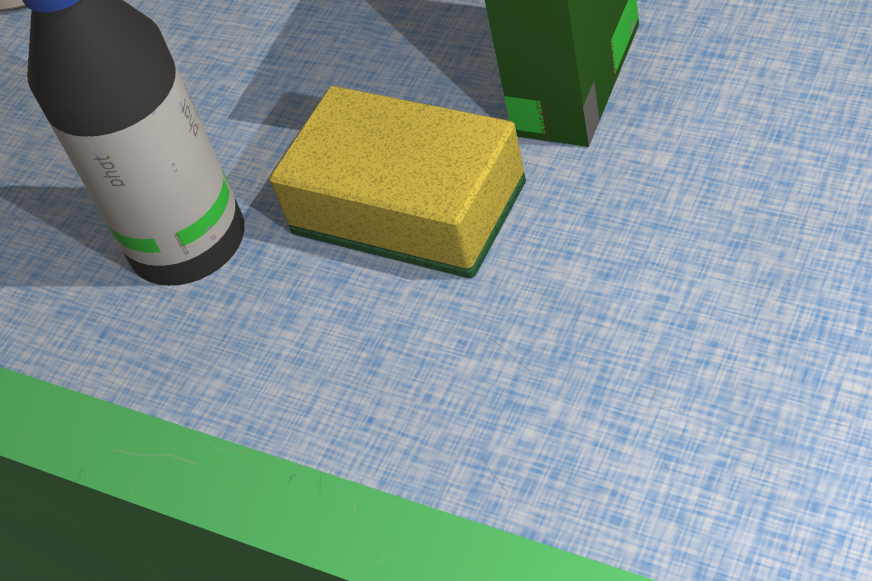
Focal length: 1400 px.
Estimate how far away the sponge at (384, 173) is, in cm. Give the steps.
Actual span ≈ 10.4 cm
Edges: (288, 149), (512, 205)
Span in the image = √((512 − 288)² + (205 − 149)²) = 231 px
Distance from the camera = focal length × actual span ÷ span in the image = 1400 × 10.4 ÷ 231 = 63.0 cm
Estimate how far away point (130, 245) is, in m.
0.630
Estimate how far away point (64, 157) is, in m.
0.716
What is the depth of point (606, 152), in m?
0.648
